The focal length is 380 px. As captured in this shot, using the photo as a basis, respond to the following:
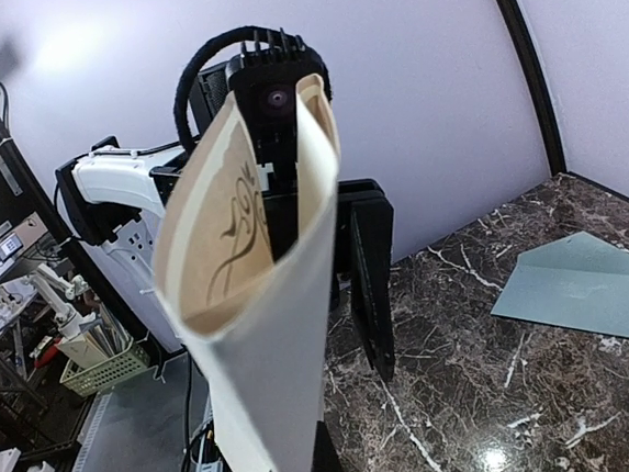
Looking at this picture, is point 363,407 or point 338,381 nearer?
point 363,407

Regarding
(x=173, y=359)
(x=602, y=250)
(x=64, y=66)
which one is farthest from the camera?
(x=173, y=359)

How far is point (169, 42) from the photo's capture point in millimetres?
564

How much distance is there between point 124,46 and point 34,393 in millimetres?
3349

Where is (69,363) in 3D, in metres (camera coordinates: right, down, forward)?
(-0.684, 0.355, 0.857)

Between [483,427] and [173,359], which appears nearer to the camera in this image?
[483,427]

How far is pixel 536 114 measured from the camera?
684mm

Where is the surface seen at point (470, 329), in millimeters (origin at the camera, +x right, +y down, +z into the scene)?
(219, 130, 486)

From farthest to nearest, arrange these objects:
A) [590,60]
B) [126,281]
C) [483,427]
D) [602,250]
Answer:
[126,281] > [590,60] > [602,250] > [483,427]

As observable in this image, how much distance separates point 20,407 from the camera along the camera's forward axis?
2361 millimetres

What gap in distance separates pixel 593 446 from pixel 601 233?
14.23 inches

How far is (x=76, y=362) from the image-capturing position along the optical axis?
0.84 meters

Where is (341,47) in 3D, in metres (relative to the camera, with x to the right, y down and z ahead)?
(0.049, -0.329, 0.603)

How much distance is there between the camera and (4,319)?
2484 mm

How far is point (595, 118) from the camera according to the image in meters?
0.54

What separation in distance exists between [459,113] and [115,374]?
38.22 inches

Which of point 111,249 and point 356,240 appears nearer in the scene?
point 356,240

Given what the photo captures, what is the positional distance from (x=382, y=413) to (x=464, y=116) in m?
0.55

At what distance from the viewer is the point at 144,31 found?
0.55m

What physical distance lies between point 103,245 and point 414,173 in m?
0.55

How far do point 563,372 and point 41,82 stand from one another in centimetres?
95.1

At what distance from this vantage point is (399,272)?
0.69 metres

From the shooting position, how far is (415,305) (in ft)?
1.94
